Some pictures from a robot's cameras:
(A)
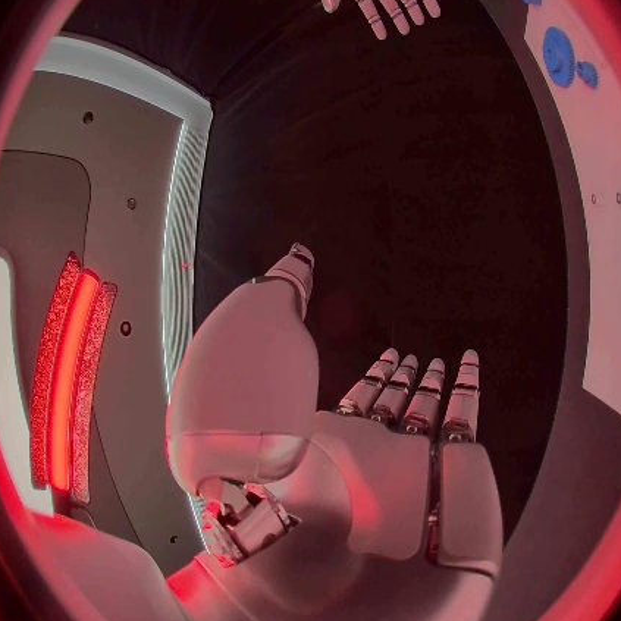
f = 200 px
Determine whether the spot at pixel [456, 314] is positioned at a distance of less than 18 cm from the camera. No
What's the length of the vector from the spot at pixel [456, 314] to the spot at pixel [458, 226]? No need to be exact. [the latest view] About 19 cm, straight-line.
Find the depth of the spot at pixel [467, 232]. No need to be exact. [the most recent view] Depth: 40 cm.
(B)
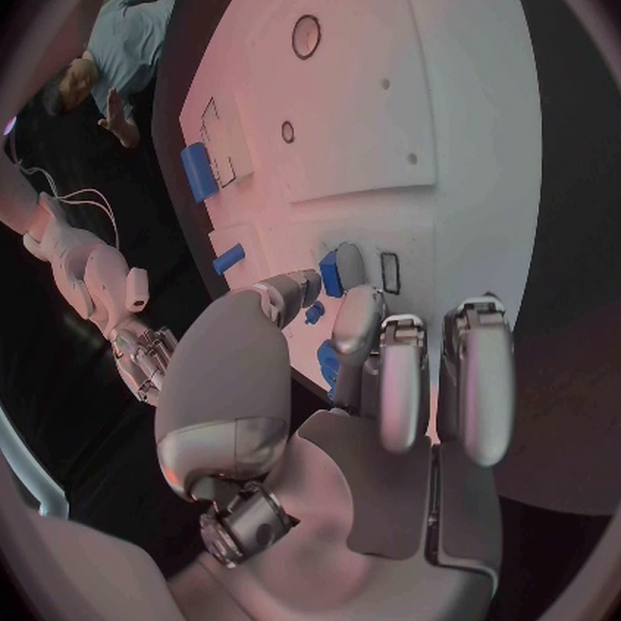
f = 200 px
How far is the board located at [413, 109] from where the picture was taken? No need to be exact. Depth: 6 cm.
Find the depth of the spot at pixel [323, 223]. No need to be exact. I'd say 13 cm.
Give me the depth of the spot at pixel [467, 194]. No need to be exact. Depth: 7 cm.
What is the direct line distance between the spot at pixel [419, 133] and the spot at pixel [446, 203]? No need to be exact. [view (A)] Roughly 21 cm in a straight line.
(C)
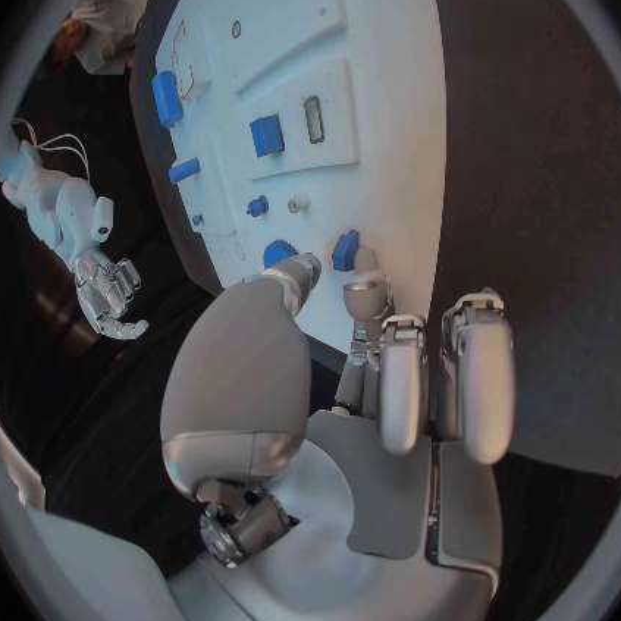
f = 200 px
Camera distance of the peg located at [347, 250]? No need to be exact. About 14 cm from the camera.
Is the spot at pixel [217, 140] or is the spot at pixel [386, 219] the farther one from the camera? The spot at pixel [217, 140] is further away.
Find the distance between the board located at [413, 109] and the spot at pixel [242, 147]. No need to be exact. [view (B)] Looks like 14 cm.
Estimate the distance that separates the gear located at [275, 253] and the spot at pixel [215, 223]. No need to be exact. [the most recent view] Best guess: 13 cm.
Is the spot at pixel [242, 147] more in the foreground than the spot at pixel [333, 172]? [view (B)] No
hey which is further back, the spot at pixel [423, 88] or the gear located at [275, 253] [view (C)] I think the gear located at [275, 253].
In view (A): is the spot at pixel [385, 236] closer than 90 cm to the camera Yes
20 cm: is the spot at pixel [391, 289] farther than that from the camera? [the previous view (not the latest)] No
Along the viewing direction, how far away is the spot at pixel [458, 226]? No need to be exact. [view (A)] Depth: 42 cm.
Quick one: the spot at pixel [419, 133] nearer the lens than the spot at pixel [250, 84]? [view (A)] Yes
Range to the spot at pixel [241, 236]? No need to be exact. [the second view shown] Depth: 22 cm.
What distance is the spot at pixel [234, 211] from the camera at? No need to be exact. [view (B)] The spot at pixel [234, 211] sits about 22 cm away.
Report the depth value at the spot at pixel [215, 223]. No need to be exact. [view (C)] It's about 26 cm away.
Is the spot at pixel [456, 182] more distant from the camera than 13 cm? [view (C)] No
